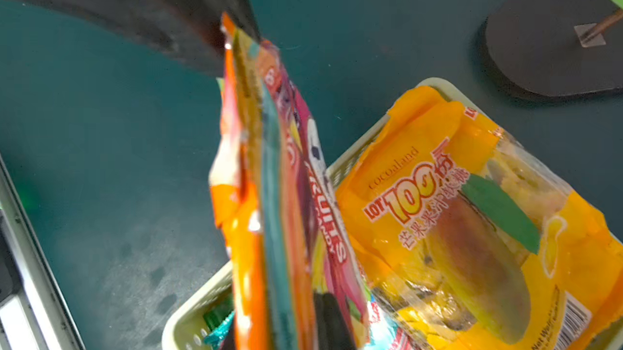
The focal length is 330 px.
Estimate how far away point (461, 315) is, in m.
0.199
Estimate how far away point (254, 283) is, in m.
0.060
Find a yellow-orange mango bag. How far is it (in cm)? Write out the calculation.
Position in the image: (499, 268)
Opposite edges: (407, 330), (546, 168)
Apparent span = sqrt((546 - 407)^2 + (330 - 168)^2) = 213 px
Actual span: about 13.7 cm
Depth = focal length * actual span / apparent span = 330 * 13.7 / 213 = 21.2 cm
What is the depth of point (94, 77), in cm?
40.3
